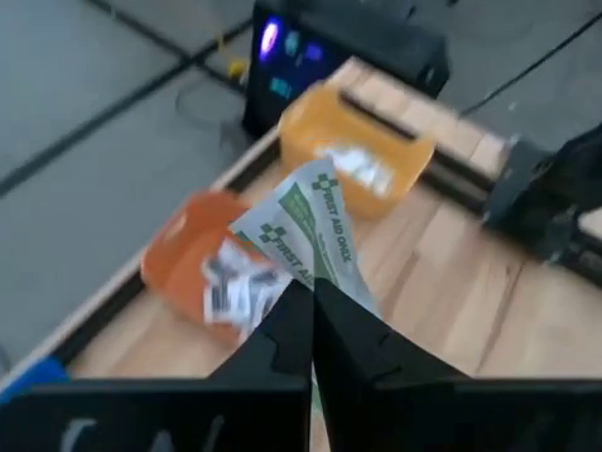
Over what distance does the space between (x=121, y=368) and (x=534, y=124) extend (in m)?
2.292

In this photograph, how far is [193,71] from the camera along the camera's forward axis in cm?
194.2

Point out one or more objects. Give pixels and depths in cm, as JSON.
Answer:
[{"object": "pale greenish first-aid strip", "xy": [306, 230], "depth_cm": 9.8}]

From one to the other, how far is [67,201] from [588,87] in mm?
2733

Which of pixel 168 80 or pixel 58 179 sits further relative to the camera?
pixel 168 80

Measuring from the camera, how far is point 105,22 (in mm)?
2026

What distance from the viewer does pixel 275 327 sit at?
0.075 m

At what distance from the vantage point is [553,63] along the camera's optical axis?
246.1 centimetres

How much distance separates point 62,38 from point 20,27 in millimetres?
217

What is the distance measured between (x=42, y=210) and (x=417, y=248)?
1.382 m

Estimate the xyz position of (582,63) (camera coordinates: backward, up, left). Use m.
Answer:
(-2.503, 0.956, -1.656)

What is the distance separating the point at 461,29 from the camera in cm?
250.5

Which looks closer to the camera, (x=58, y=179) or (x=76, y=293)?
(x=76, y=293)

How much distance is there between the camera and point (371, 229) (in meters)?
0.597

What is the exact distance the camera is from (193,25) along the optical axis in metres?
2.127

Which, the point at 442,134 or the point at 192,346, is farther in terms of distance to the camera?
the point at 442,134

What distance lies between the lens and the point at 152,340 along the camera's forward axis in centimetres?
46.3

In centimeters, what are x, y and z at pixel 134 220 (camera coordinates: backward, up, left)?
(-146.1, 2.1, 61.1)
